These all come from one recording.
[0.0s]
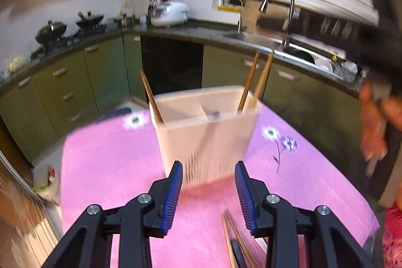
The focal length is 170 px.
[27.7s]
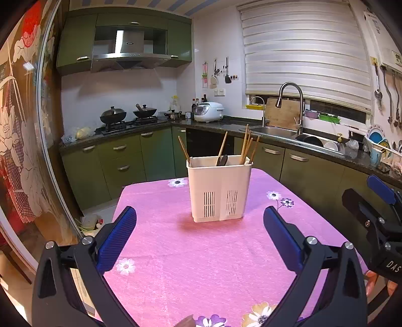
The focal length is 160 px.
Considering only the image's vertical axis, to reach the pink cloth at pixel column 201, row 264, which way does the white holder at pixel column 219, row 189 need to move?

down

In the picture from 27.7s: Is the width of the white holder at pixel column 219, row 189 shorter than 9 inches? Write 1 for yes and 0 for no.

1

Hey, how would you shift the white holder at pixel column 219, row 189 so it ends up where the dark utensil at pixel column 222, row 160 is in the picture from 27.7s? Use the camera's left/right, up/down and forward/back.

right 0.3 inches / up 2.5 inches / forward 0.1 inches

